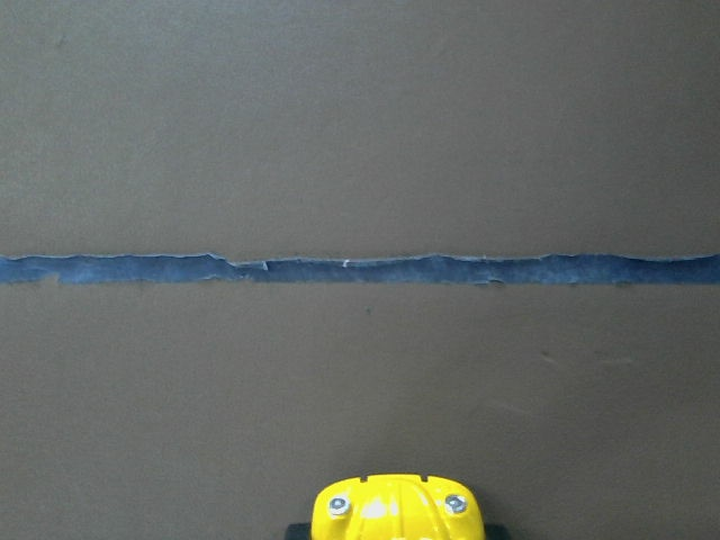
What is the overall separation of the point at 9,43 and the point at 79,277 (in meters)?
0.088

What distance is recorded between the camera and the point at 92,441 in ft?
0.540

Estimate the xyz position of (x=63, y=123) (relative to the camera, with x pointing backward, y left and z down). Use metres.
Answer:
(-0.177, 0.101, -0.051)

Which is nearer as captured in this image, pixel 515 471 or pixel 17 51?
pixel 515 471

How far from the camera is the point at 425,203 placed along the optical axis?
172 mm

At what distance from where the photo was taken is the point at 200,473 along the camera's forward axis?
163 millimetres

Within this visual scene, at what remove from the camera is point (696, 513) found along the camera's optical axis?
0.158m

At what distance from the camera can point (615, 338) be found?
165 millimetres

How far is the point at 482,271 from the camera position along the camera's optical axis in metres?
0.168

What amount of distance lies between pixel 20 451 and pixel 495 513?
0.491 feet

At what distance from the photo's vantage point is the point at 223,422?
0.540 feet

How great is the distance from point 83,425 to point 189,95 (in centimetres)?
11.3

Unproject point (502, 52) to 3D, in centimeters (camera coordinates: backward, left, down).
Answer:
(-17.7, -4.8, -7.5)

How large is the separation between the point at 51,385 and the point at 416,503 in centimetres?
12.0

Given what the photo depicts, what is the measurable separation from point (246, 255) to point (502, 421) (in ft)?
0.317

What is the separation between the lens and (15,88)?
7.06 inches

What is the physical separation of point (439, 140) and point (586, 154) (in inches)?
1.92

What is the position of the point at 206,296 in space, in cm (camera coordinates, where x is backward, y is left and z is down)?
(-16.9, 5.0, 0.8)

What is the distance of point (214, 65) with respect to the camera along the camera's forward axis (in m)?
0.179
